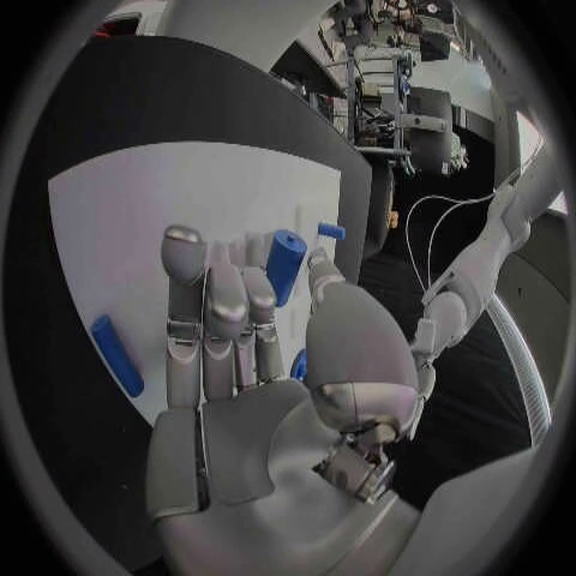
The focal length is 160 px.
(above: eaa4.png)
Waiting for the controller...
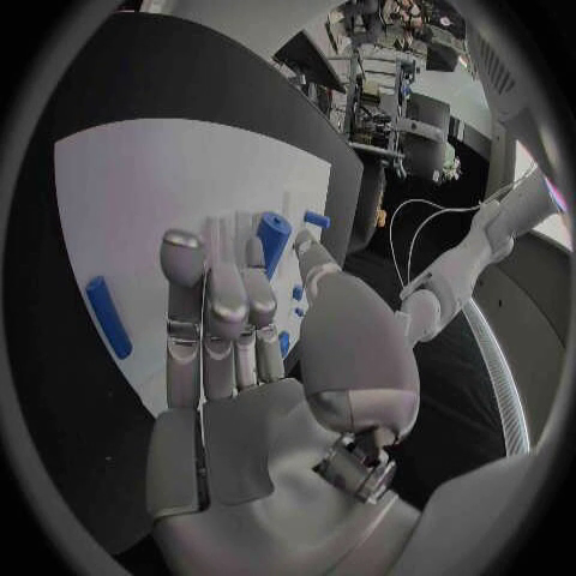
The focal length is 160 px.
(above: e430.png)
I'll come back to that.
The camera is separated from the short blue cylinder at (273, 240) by 17 cm.
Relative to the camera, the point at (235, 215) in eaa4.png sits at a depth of 14 cm.
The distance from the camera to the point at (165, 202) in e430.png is 10 cm.
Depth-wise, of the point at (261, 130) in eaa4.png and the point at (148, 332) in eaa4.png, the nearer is the point at (148, 332) in eaa4.png.
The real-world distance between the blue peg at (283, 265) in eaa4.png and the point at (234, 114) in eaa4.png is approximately 12 cm.
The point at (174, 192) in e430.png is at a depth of 10 cm.
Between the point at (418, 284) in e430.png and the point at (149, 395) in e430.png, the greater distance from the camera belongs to the point at (418, 284) in e430.png.
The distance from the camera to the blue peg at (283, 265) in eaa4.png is 16 cm.
